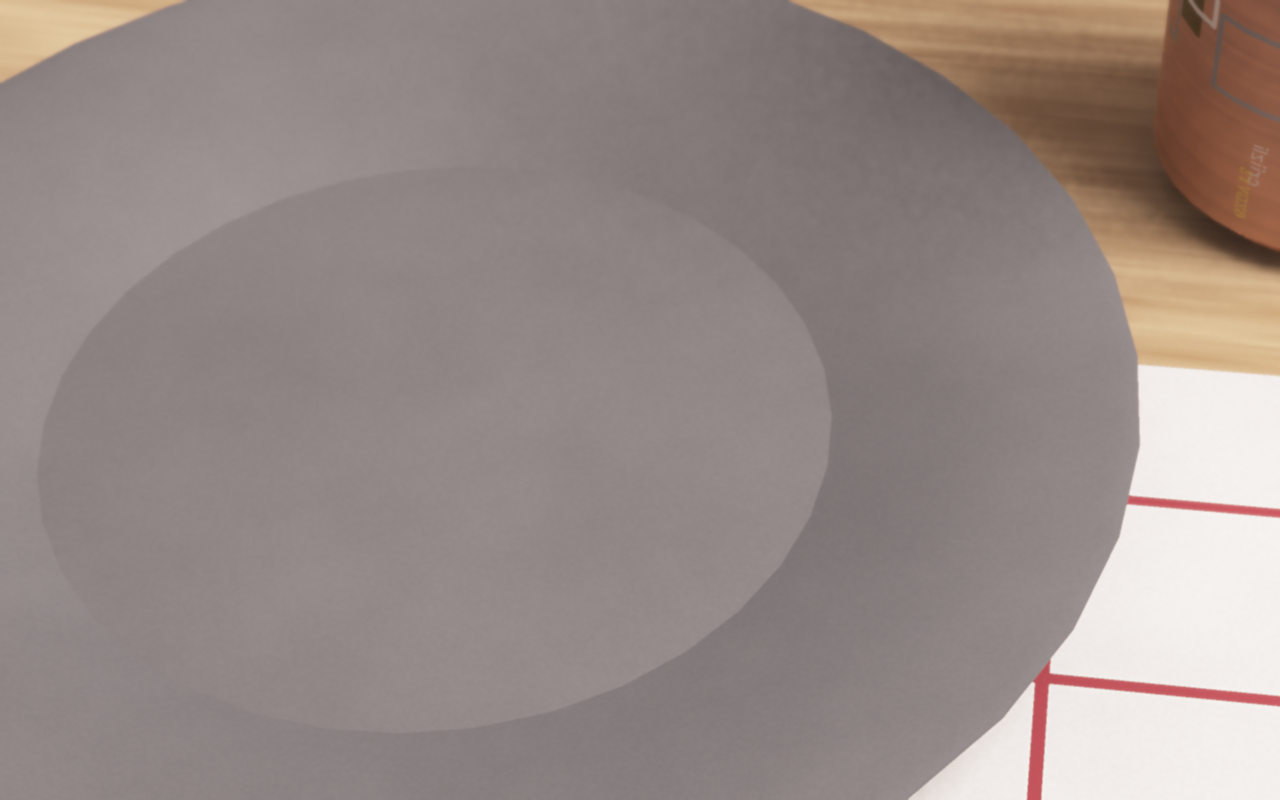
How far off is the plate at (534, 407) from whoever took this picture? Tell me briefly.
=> It's 43.0cm away.
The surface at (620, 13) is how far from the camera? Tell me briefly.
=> 48.8cm, roughly.
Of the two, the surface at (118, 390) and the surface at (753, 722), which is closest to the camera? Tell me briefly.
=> Going with the surface at (753, 722).
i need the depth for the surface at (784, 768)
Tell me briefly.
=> Roughly 36.5cm.
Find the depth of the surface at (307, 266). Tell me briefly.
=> Its depth is about 45.7cm.
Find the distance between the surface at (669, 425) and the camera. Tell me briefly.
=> Close to 42.6cm.
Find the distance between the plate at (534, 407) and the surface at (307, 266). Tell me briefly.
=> Roughly 5.4cm in a straight line.
